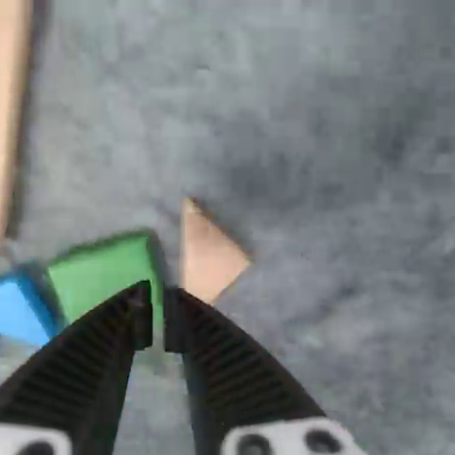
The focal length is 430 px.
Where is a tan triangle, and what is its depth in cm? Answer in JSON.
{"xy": [206, 250], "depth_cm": 15.4}
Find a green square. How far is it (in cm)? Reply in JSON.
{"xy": [101, 274], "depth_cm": 15.2}
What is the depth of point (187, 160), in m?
0.147
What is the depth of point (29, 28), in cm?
13.3
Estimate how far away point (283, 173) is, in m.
0.149
